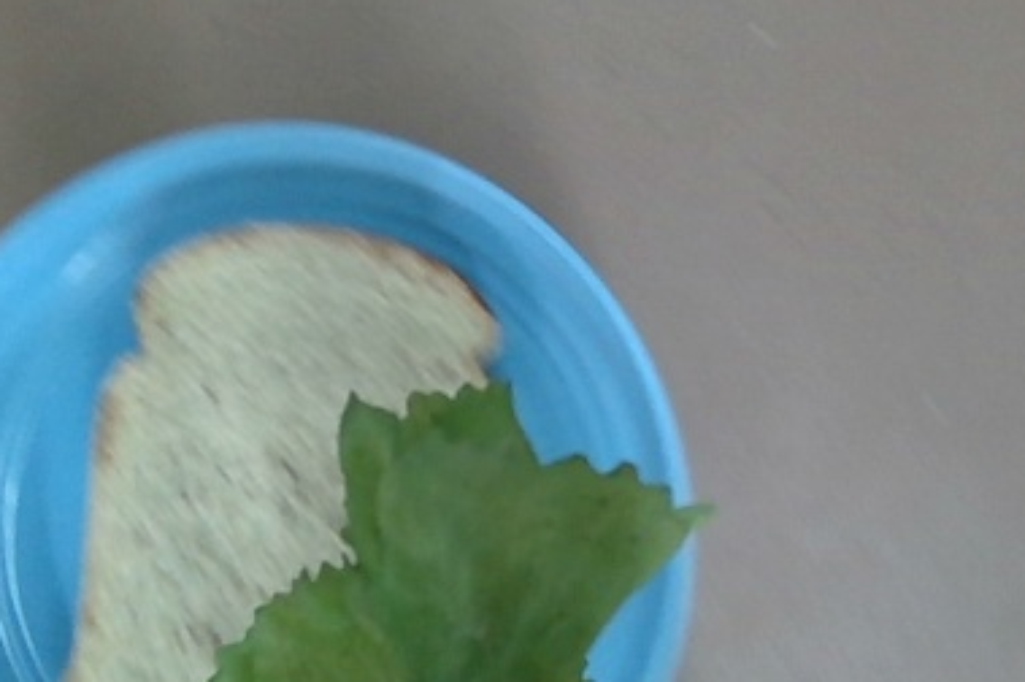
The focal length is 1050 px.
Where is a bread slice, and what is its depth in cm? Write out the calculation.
Location: (266, 323)
Edges: (76, 634), (381, 240)
Apparent size = √((381 - 76)² + (634 - 240)²) = 498 px
Real size ≈ 12.3 cm
Distance from the camera = focal length × real size / apparent size = 1050 × 12.3 / 498 = 25.9 cm
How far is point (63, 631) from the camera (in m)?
0.26
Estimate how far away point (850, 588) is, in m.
0.27
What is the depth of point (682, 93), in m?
0.28
